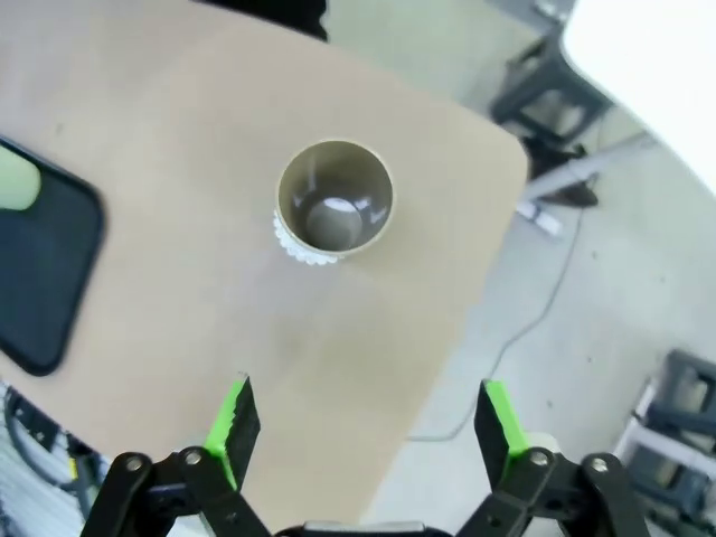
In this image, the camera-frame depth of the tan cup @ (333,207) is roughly 436 millimetres.
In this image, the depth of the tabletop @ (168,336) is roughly 422 millimetres.
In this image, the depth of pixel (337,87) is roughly 437 millimetres.
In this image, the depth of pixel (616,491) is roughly 77 millimetres.
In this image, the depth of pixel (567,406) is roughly 1346 millimetres.
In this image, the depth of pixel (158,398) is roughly 421 millimetres.
